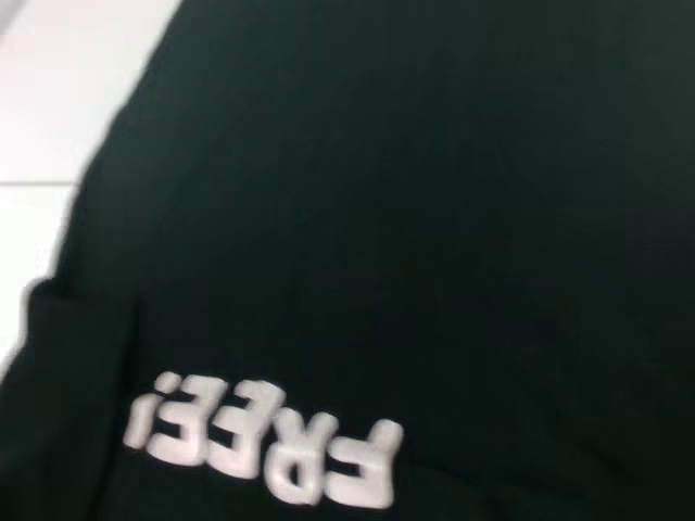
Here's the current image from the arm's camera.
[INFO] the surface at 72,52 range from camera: 70.8 centimeters
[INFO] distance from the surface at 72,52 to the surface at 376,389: 56.1 centimeters
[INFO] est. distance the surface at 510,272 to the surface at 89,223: 34.5 centimeters
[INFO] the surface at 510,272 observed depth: 34.3 centimeters
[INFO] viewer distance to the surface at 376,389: 34.1 centimeters
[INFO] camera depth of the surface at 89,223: 52.4 centimeters
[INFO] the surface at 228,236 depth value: 45.5 centimeters
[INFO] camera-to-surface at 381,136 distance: 43.8 centimeters
